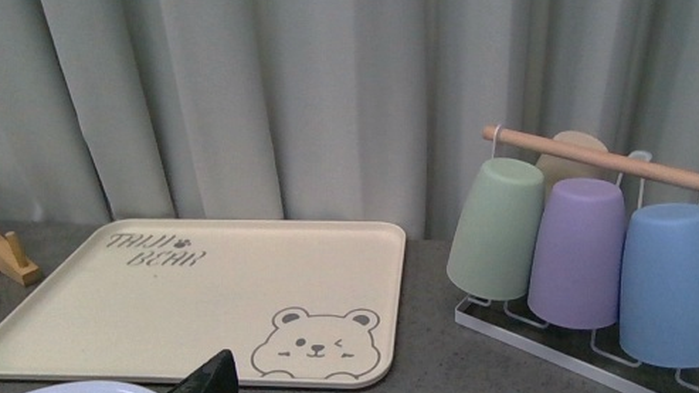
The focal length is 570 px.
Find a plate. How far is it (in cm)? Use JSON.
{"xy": [153, 295], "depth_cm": 59.2}
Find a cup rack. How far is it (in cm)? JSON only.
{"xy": [591, 355], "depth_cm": 49.1}
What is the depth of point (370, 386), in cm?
47.7
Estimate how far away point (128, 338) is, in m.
0.536
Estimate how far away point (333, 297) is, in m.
0.580
